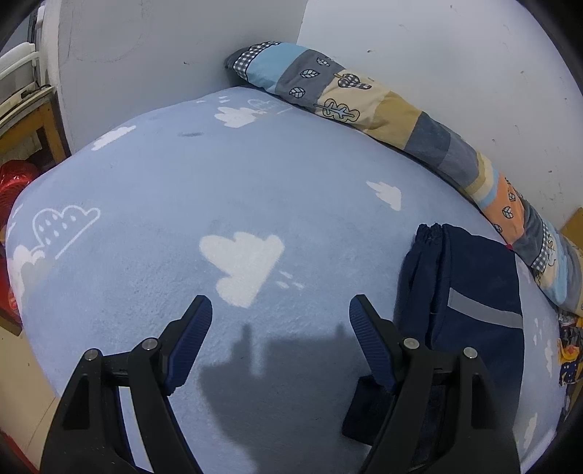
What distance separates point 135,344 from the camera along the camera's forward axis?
15.6 cm

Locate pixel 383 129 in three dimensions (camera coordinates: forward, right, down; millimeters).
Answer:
(525, 281, -302)

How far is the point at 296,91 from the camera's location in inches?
21.85

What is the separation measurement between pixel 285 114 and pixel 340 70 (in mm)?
248

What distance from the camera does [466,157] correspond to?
1.422 feet

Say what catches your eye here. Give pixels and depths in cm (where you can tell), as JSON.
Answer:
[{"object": "garment", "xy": [470, 313]}, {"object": "wooden stand", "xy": [32, 120]}, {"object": "white wall", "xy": [437, 47]}, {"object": "patchwork bolster", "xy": [383, 109], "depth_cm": 49.9}]

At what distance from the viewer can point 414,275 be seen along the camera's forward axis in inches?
9.49

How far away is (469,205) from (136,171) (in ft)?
2.651

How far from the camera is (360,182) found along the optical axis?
0.398 m

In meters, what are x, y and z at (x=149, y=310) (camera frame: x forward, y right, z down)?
(0.181, -0.130, 0.070)

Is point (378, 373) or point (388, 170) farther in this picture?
point (388, 170)

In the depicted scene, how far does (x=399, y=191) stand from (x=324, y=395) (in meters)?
0.404

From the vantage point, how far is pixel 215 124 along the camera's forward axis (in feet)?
1.455

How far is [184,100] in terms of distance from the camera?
21.14 inches

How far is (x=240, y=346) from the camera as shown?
18.2cm

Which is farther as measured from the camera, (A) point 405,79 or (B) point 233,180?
(A) point 405,79

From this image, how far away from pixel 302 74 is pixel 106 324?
2.380ft
